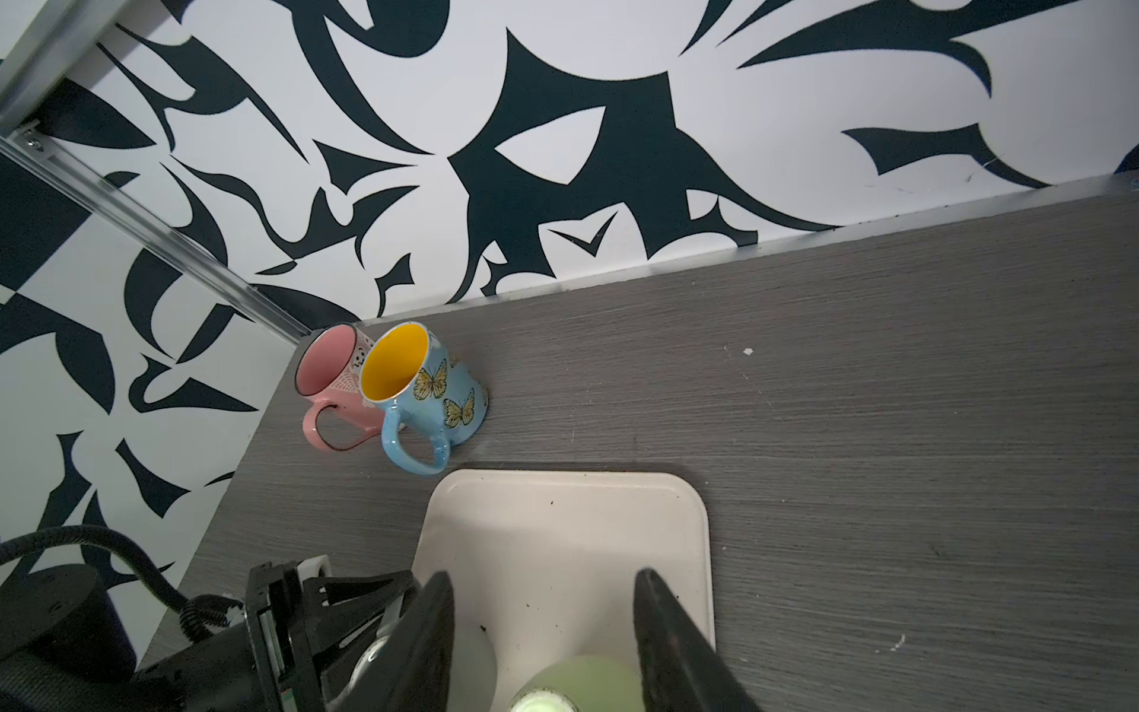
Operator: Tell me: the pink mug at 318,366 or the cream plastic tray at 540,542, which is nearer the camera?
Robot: The cream plastic tray.
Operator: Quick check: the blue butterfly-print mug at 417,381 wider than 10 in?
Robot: No.
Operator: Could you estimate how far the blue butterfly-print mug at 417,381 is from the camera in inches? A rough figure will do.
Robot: 14 in.
